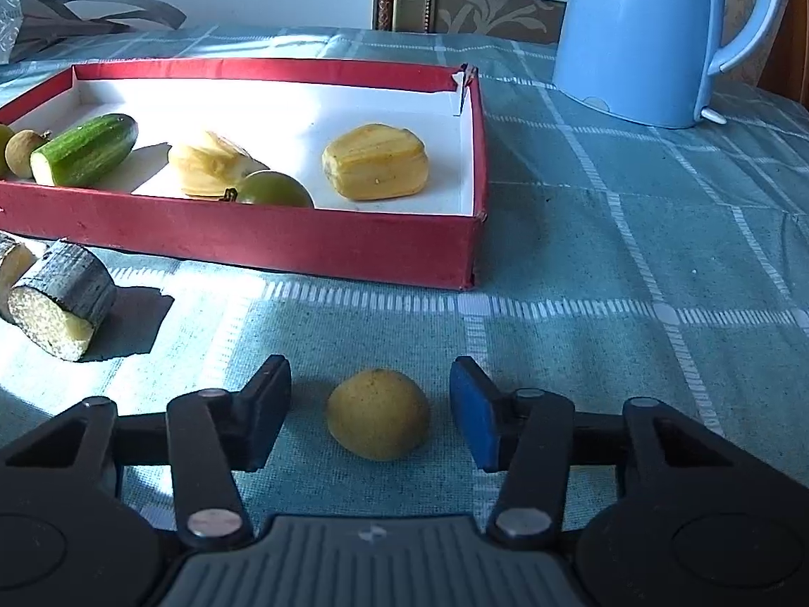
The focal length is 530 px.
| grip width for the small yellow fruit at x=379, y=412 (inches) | 1.2 |
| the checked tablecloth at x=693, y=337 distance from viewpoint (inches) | 7.6 |
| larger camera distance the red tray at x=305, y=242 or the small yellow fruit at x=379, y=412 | red tray |
